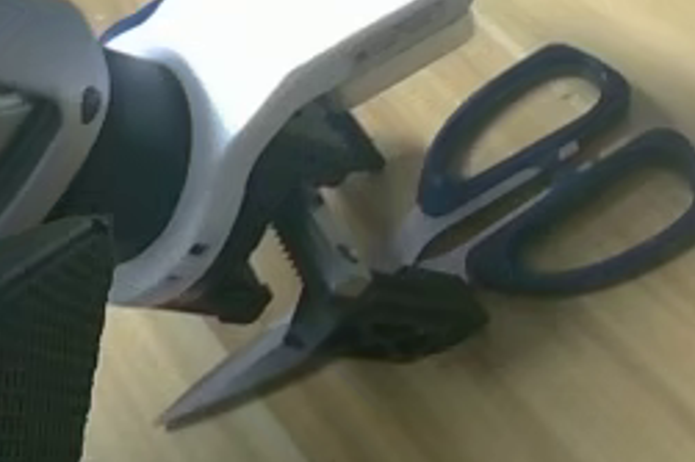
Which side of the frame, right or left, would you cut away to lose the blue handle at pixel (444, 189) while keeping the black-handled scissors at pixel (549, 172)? left
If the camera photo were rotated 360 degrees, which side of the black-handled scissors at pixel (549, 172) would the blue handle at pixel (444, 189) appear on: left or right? left
